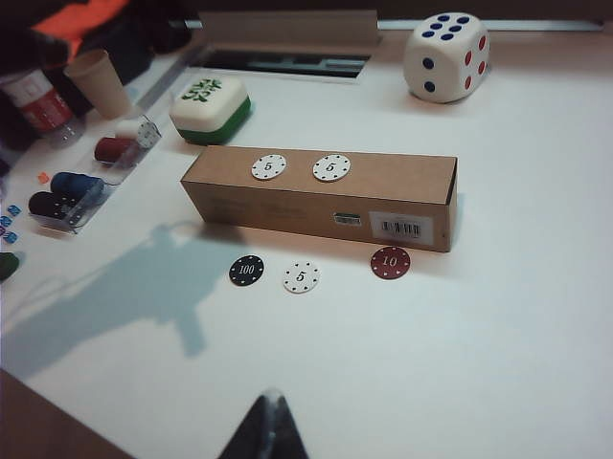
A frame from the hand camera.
| the spot at pixel (x=438, y=226) camera depth | 0.40 metres. |
| the rectangular box near (x=321, y=195) z-depth | 0.42 metres. |
| distance between the green-and-white mahjong block near (x=211, y=104) and the chip tray near (x=81, y=182) | 0.20 metres. |
| the paper cup near (x=101, y=81) camera distance | 0.71 metres. |
| greater camera distance (the green-and-white mahjong block near (x=211, y=104), the maroon chip near (x=390, y=263)) | The green-and-white mahjong block. |
